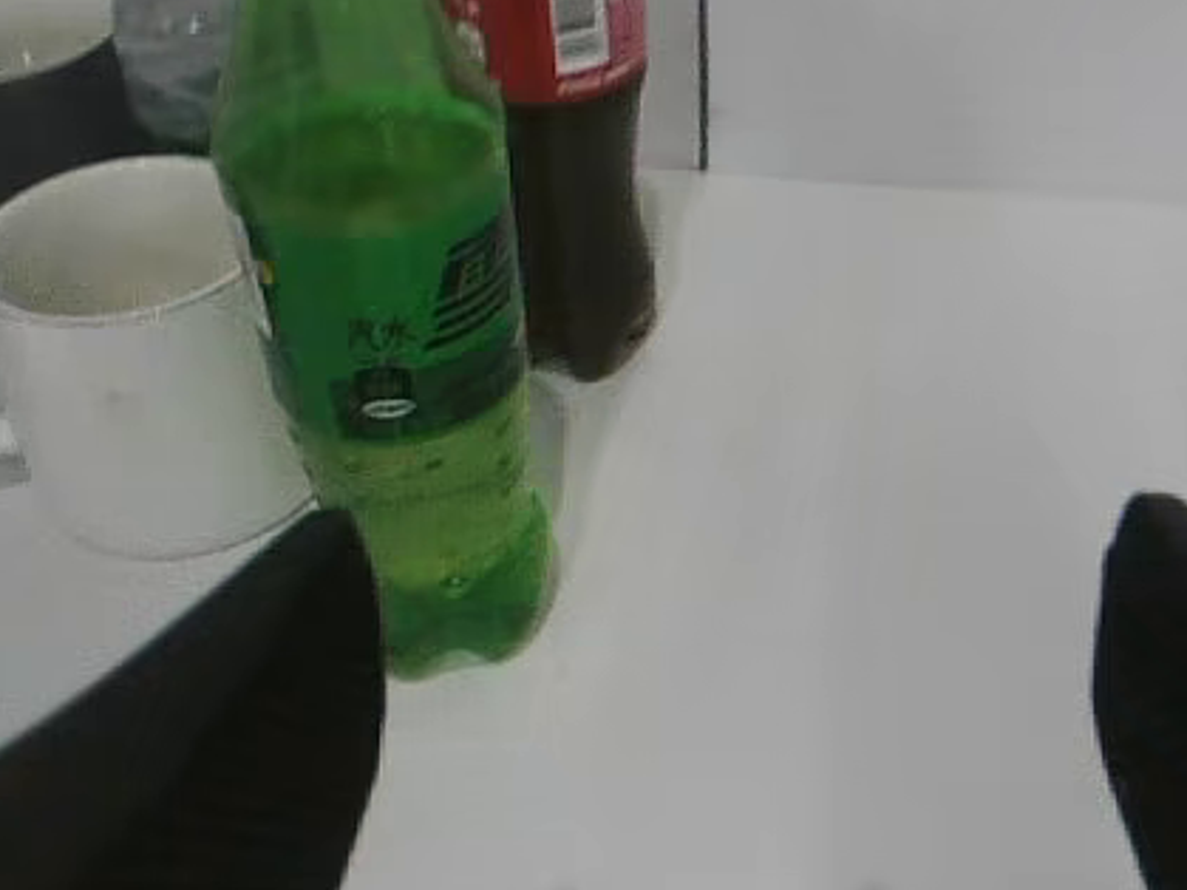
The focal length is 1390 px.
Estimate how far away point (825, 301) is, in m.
0.453
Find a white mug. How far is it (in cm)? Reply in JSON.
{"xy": [106, 290], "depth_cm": 38.4}
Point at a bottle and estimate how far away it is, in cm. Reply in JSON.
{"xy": [355, 126], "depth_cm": 24.4}
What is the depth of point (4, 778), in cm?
7.7
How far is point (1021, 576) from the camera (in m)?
0.359
